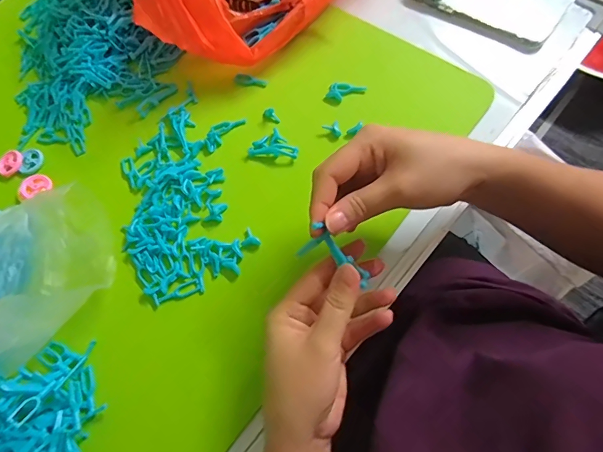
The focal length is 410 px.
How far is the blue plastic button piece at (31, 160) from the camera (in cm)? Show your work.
Edge pixels: (31, 148), (31, 175)
True size: about 2.9 cm
Size in pixels = 175 - 148 = 27 px
Depth = focal length * true size / size in pixels = 410 * 2.9 / 27 = 44.0 cm
